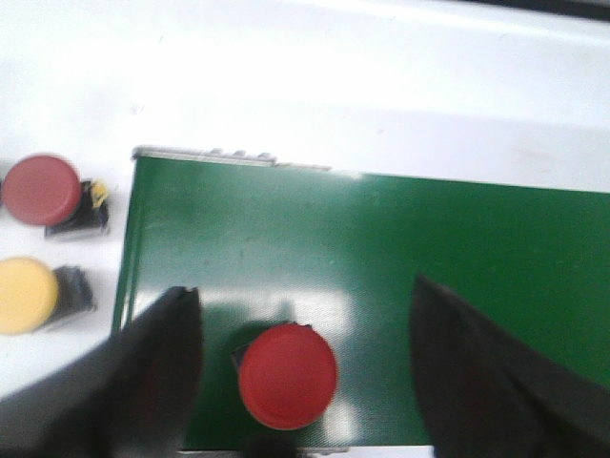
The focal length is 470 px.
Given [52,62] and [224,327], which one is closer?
[224,327]

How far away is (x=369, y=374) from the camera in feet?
0.839

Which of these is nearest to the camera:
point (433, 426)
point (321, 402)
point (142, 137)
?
point (433, 426)

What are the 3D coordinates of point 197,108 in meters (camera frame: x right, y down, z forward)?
(-0.079, -0.072, 0.341)

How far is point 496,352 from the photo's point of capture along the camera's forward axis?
8.4 cm

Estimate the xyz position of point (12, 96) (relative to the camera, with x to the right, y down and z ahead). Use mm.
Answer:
(-201, -76, 323)

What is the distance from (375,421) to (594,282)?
158 millimetres

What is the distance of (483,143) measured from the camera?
373 millimetres

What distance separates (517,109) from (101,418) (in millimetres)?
392

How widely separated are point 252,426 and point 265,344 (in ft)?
0.296

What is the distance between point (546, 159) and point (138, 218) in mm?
313

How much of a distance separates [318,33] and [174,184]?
18.6 centimetres

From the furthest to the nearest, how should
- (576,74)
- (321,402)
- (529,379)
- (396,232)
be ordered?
1. (576,74)
2. (396,232)
3. (321,402)
4. (529,379)

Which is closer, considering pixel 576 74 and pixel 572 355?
pixel 572 355

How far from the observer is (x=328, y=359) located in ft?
0.584

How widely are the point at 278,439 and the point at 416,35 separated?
314 mm

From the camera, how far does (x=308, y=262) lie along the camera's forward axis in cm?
26.3

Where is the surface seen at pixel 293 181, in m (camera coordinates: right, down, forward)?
(-0.007, -0.015, 0.270)

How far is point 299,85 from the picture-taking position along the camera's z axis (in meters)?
0.359

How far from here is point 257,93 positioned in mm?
351

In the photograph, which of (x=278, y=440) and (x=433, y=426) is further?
(x=278, y=440)

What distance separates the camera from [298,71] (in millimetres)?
361

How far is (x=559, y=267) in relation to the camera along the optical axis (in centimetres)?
28.5
